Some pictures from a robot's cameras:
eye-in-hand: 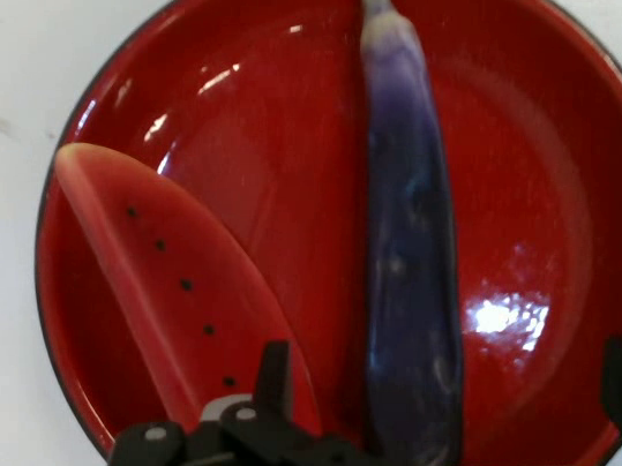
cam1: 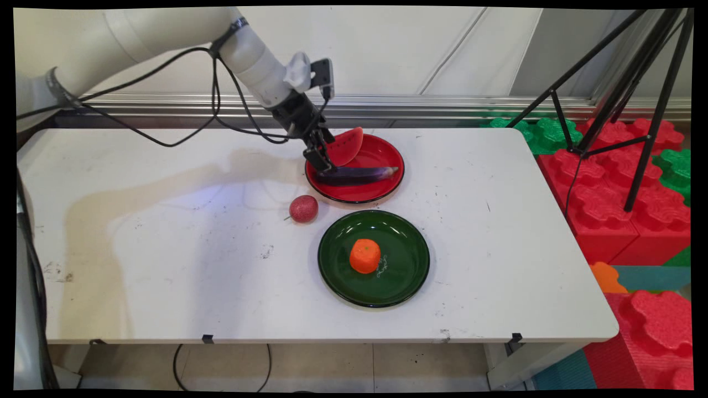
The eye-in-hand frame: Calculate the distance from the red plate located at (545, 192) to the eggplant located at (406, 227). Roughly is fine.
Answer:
~7 cm
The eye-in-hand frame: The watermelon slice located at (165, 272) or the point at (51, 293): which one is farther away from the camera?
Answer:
The point at (51, 293)
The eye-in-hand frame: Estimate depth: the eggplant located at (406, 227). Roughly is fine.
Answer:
~26 cm
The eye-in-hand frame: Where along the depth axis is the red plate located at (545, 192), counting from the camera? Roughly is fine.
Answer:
~28 cm
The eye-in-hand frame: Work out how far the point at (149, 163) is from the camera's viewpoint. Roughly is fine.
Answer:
~31 cm
